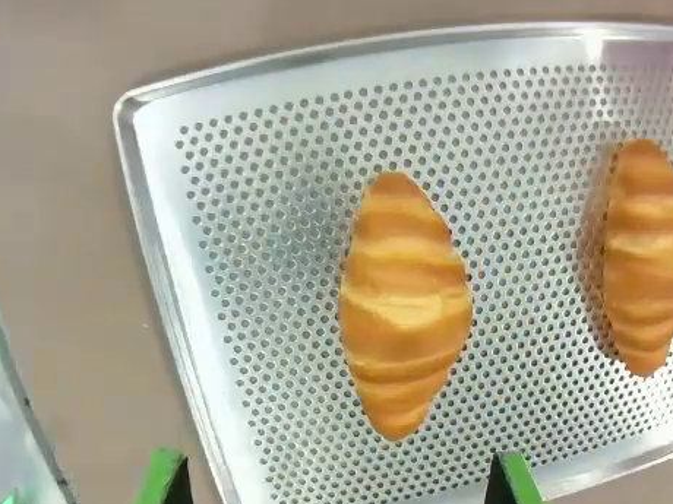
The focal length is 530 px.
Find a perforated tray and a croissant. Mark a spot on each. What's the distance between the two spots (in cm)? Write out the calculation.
Perforated tray: at (252, 157), depth ≈ 26.9 cm
Croissant: at (404, 306), depth ≈ 24.8 cm
Offset across the image ≈ 11.0 cm
Depth offset = 26.9 - 24.8 = 2.1 cm
Straight-line distance = sqrt(offset across the image^2 + depth offset^2) = sqrt(11.0^2 + 2.1^2) = 11.2 cm
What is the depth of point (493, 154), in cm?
27.8
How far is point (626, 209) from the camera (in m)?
0.264
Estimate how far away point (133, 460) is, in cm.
32.0
